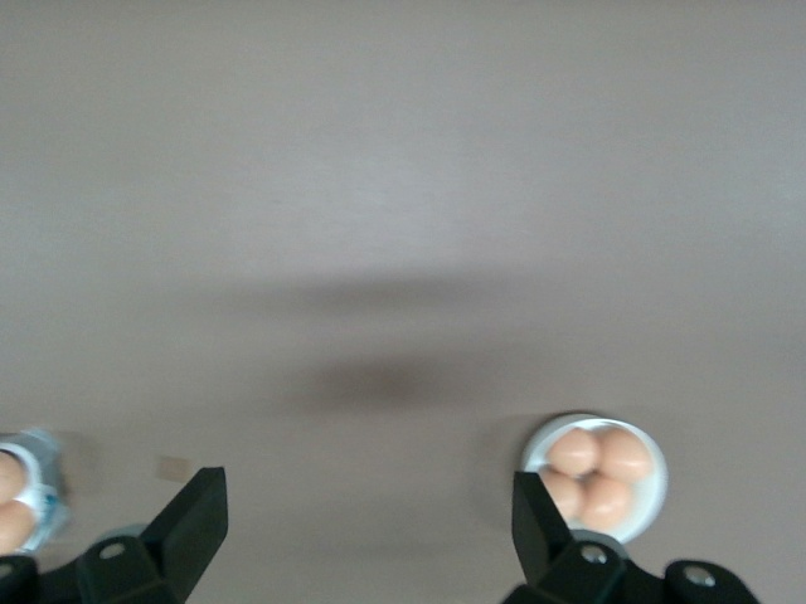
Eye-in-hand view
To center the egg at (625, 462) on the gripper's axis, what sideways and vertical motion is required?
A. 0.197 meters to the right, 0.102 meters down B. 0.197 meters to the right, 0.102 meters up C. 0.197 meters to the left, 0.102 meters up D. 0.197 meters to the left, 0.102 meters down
A
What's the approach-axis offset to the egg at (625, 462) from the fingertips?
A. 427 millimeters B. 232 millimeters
B
